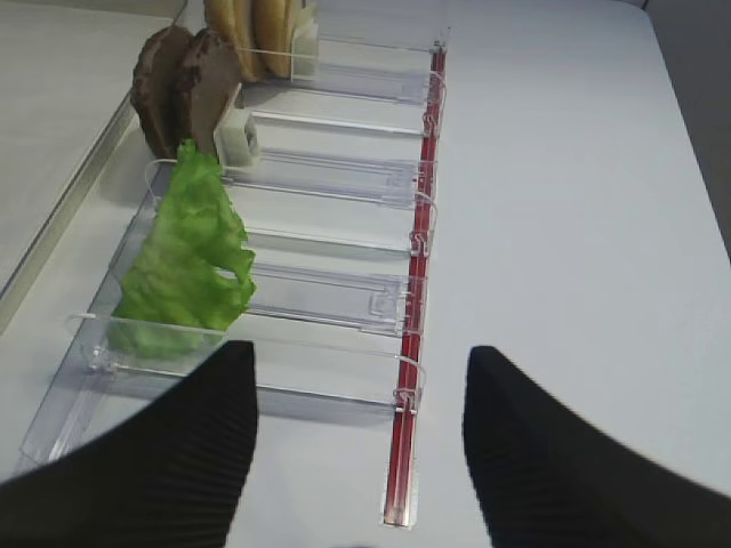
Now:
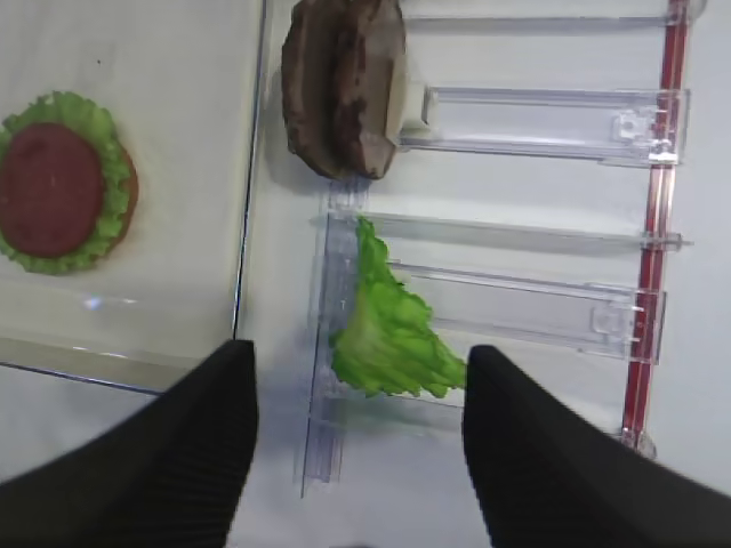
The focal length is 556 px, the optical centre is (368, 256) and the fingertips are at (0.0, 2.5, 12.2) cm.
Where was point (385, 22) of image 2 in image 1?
[227, 54]
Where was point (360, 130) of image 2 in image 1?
[192, 86]
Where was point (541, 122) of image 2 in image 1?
[337, 177]
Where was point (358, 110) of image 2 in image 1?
[194, 74]
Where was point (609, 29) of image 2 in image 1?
[385, 136]
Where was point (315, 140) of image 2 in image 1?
[155, 99]
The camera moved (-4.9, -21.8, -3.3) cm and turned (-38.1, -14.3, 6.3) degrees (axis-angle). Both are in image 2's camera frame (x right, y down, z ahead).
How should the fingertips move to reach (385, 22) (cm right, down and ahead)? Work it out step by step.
Match in image 1: (227, 54)
Lens distortion: small
Without the rotation = (227, 54) rotated by (38.1, 14.3, -6.3) degrees = (262, -567)
Shift in y = -567 - 22 = -589 px
Pixels from centre = -567 - 256 = -823 px
Depth = (focal length · move down - pixels from centre · move ahead) / shift = (556 · (-21.8) - (-823) · (-3.3)) / (-589) = (-12120.8 - 2715.9) / (-589) = -14836.7 / (-589) = 25.2 cm
Right of the camera = (x - centre x) · depth / focal length = (385 - 368) · 25.2 / 556 = 0.8 cm
Down from the camera = (y - centre y) · depth / focal length = (22 - 256) · 25.2 / 556 = -10.6 cm
From the fingertips = (right, down, depth) - fingertips = (0.8, -10.6, 25.2) - (0.0, 2.5, 12.2) = (0.8, -13.1, 13.0) cm
Would the fingertips close on that exact spot? no
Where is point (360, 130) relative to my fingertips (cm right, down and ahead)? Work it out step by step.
Match in image 1: (192, 86)
Lens distortion: small
Without the rotation = (192, 86) rotated by (38.1, 14.3, -6.3) degrees = (227, -465)
Shift in y = -465 - 130 = -595 px
Pixels from centre = -465 - 256 = -721 px
Depth = (focal length · move down - pixels from centre · move ahead) / shift = (556 · (-21.8) - (-721) · (-3.3)) / (-595) = (-12120.8 - 2379.3) / (-595) = -14500.1 / (-595) = 24.4 cm
Right of the camera = (x - centre x) · depth / focal length = (360 - 368) · 24.4 / 556 = -0.4 cm
Down from the camera = (y - centre y) · depth / focal length = (130 - 256) · 24.4 / 556 = -5.5 cm
From the fingertips = (right, down, depth) - fingertips = (-0.4, -5.5, 24.4) - (0.0, 2.5, 12.2) = (-0.4, -8.0, 12.2) cm
Would the fingertips close on that exact spot? no
